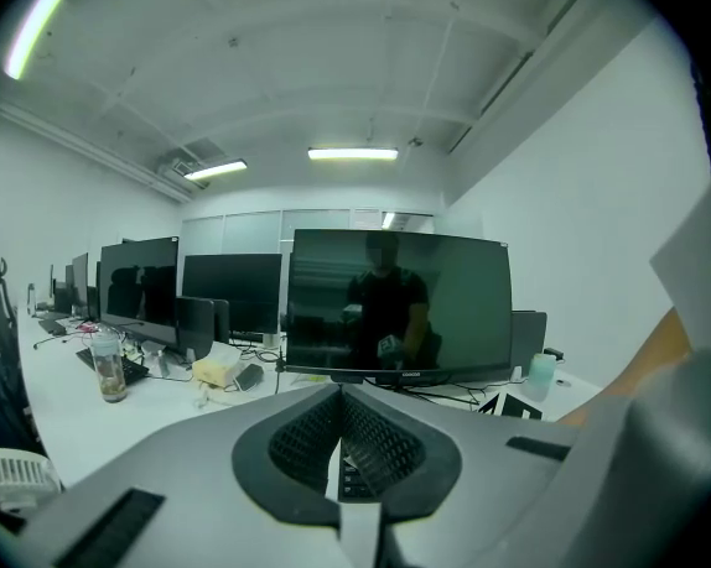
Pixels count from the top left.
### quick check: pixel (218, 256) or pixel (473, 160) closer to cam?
Pixel (218, 256).

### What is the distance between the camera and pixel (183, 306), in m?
0.56 meters.

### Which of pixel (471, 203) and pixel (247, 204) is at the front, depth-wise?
Pixel (471, 203).

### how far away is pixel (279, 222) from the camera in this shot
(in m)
3.19 meters.

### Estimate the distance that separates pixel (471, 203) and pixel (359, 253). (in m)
2.93 meters.

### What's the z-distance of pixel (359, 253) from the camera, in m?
0.46 meters.

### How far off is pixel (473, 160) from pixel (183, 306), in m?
3.82 meters.

